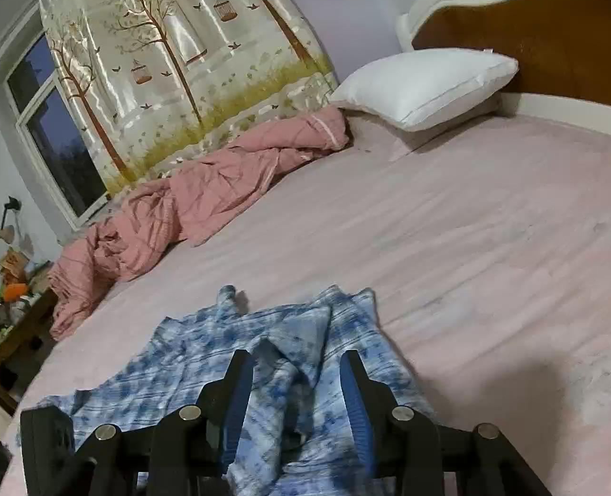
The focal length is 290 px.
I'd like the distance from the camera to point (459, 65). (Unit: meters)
Around 0.521 m.
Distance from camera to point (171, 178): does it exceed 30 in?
Yes.
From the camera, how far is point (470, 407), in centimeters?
15.2 cm from the camera.
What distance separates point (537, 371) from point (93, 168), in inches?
About 75.2 in.
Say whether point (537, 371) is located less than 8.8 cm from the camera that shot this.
No.
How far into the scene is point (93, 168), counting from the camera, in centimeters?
Approximately 132.4 cm.
